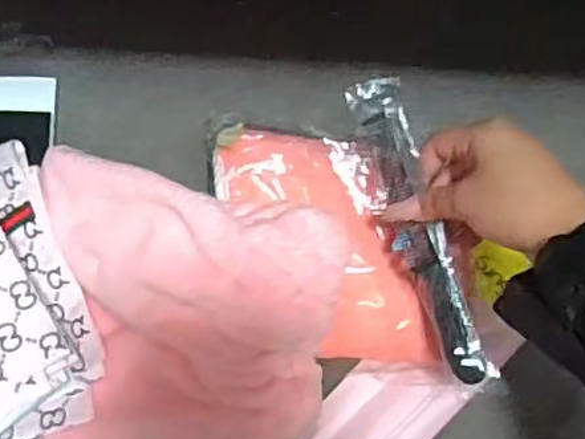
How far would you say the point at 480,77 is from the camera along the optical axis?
60.1 centimetres

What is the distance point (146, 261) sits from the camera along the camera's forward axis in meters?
0.451

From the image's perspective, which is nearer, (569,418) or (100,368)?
(100,368)

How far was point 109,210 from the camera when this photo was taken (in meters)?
0.459

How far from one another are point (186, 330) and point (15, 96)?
21.1 centimetres

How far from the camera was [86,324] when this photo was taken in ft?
1.541

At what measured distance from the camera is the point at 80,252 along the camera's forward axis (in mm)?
473

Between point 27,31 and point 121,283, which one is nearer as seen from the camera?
point 121,283

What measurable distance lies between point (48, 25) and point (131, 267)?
205 mm

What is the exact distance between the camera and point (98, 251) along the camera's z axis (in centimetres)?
46.6

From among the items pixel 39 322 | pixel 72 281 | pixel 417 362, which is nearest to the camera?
pixel 39 322

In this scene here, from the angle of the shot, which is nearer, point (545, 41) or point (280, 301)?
point (280, 301)

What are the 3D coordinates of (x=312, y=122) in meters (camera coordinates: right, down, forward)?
(0.014, -0.068, 0.570)

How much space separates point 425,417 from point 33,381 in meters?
0.267

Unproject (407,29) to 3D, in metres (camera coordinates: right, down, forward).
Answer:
(0.085, -0.140, 0.600)

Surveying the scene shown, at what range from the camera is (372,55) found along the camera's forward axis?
0.608 meters

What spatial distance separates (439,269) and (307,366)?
10.1cm

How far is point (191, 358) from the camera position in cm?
45.5

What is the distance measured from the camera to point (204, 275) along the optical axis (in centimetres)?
44.0

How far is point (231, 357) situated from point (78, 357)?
0.315 ft

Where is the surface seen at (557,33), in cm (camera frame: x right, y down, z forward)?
(19.2, -13.3, 58.7)

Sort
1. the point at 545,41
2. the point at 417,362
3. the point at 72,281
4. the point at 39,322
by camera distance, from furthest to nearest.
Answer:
the point at 545,41, the point at 417,362, the point at 72,281, the point at 39,322

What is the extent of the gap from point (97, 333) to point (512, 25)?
37.2 centimetres
